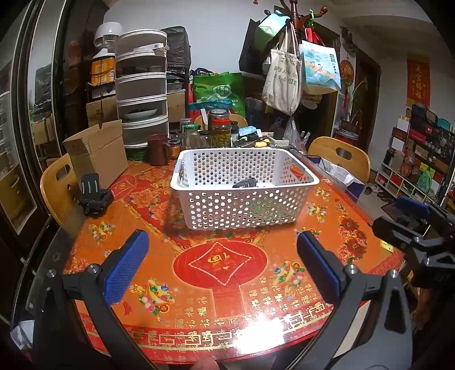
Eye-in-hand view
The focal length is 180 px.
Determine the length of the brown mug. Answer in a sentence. I'd guess 0.128 meters.
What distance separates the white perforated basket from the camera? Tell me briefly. Maybe 0.331 meters.
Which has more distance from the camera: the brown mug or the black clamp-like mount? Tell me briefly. The brown mug, I'd say.
